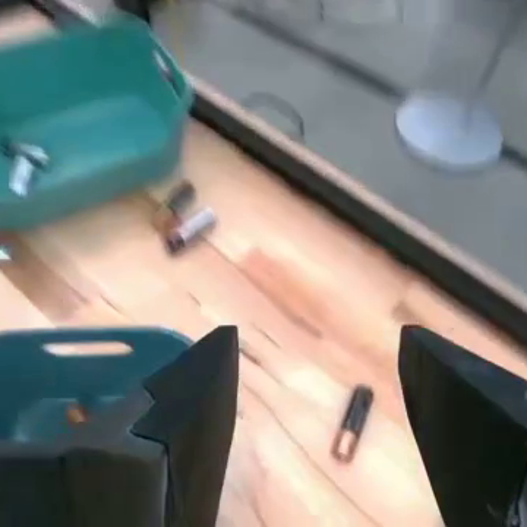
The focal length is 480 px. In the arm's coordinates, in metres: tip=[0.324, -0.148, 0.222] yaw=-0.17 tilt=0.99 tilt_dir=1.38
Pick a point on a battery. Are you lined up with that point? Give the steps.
Battery: at (18, 173)
Spot straight below the gripper: (273, 510)
Error right in the picture: about -0.223 m
Error up in the picture: about 0.251 m
Picture right, in the arm's axes = (cos(yaw), sin(yaw)) = (cos(-0.17), sin(-0.17)) = (0.986, -0.169)
Picture up, in the arm's axes = (-sin(yaw), cos(yaw)) = (0.169, 0.986)
Move = error right * picture right + error up * picture up = -0.223 * (0.986, -0.169) + 0.251 * (0.169, 0.986) = (-0.177, 0.285) m
Target = tip + move = (0.324, -0.148) + (-0.177, 0.285) = (0.147, 0.137) m
Length of the move = sqrt((-0.177)^2 + 0.285^2) = 0.335 m
Lined up (within 0.02 m)? 0.335 >= 0.02, so no
